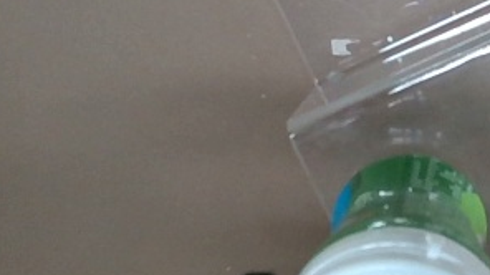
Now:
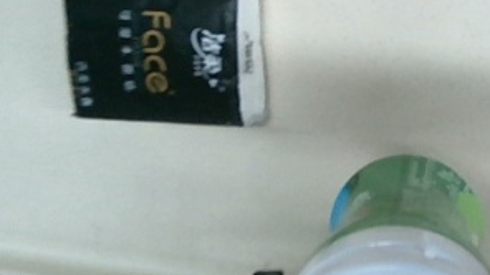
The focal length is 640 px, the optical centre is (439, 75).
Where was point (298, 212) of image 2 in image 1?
out of view
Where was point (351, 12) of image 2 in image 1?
out of view
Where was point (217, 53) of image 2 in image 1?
out of view
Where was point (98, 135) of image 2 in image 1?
out of view
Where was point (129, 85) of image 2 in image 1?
out of view
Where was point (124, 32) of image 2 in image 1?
out of view
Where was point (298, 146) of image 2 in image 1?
out of view
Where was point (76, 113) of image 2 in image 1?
out of view
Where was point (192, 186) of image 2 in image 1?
out of view
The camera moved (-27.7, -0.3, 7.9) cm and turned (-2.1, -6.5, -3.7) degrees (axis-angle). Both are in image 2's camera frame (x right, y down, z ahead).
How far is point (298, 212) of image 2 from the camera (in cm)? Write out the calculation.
Same point in image 1: out of view, so can't triangulate
Estimated depth ~ 27.9 cm
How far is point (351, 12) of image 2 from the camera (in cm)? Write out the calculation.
Same point in image 1: out of view, so can't triangulate
Estimated depth ~ 26.0 cm
